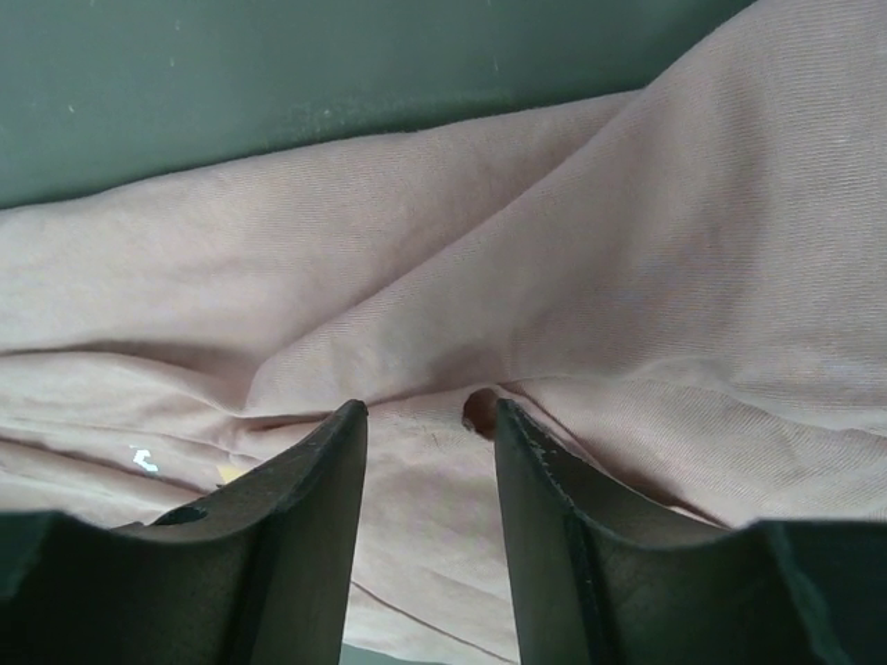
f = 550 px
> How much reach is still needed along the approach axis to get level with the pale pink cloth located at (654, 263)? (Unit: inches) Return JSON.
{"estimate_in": 0.4}
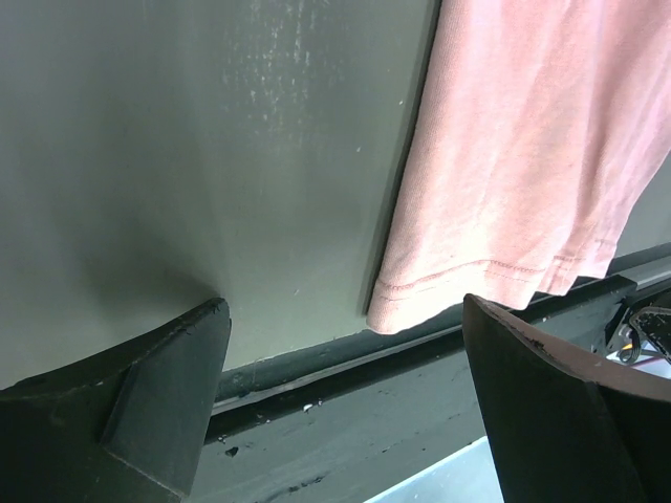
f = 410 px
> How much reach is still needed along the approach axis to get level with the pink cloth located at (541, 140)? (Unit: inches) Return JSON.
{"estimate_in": 3.2}
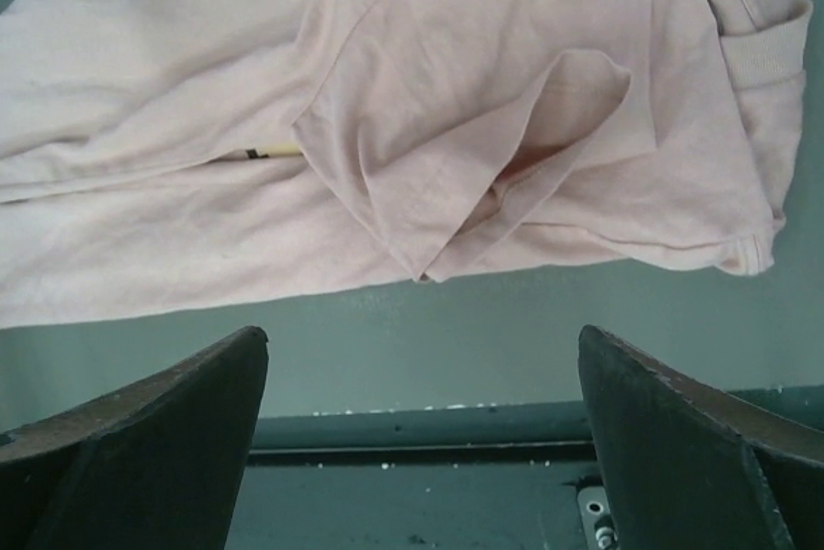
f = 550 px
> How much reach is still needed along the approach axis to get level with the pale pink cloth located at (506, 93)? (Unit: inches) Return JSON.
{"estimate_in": 6.0}
